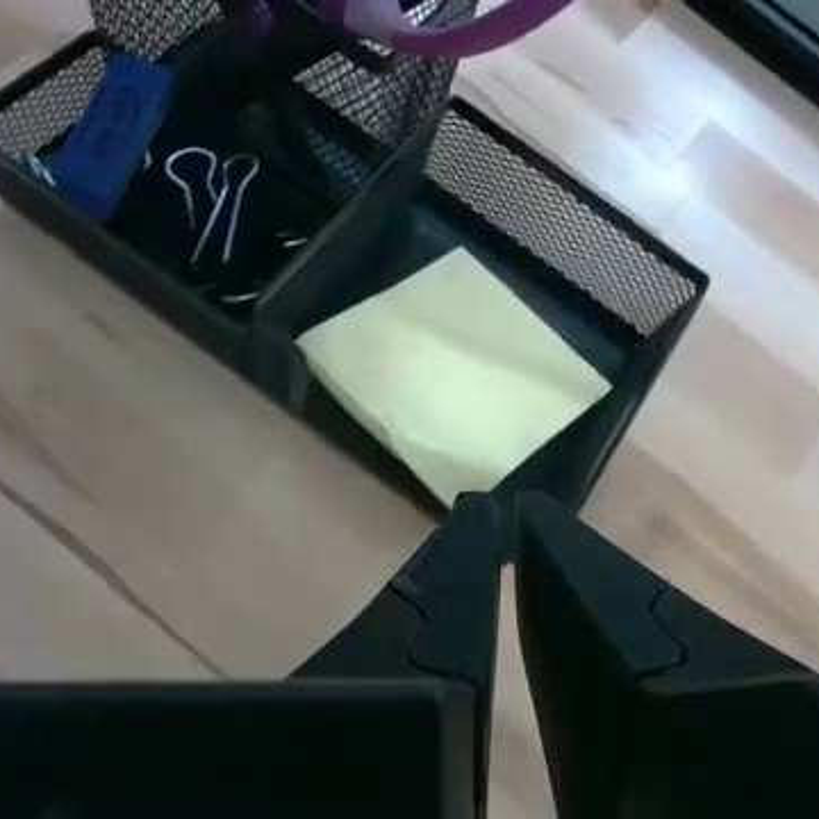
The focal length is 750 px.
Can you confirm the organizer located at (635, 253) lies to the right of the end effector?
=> yes
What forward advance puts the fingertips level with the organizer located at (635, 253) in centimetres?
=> It's 16.3 cm.
